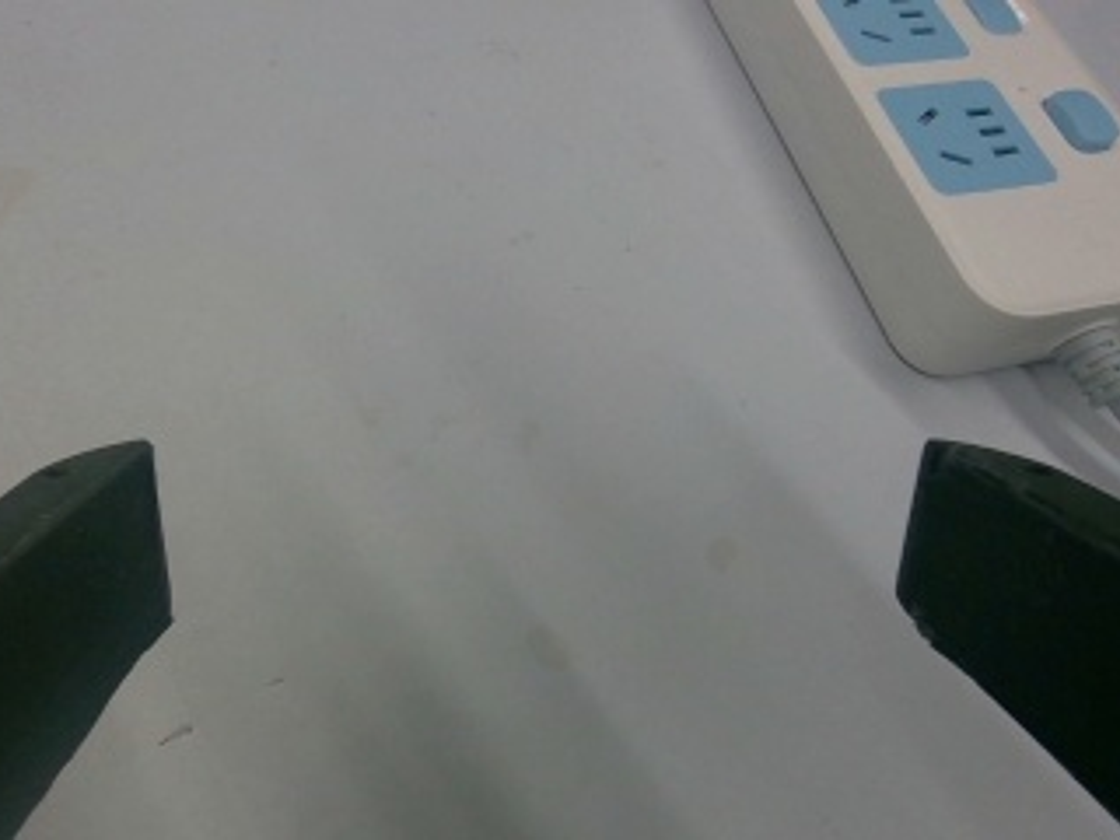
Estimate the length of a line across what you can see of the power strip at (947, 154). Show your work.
Actual size: about 7.5 cm
Endpoints: (828, 218), (1091, 79)
Size in the image = sqrt((1091 - 828)^2 + (218 - 79)^2) = 297 px
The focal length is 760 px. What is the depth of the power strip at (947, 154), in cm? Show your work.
Distance from the camera = focal length * actual size / size in the image = 760 * 7.5 / 297 = 19.2 cm
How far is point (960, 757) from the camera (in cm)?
14.8
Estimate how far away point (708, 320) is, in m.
0.188
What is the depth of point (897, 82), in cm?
18.8
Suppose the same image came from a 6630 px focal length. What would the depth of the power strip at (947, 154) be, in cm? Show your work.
Distance from the camera = focal length * actual size / size in the image = 6630 * 7.5 / 297 = 167.4 cm
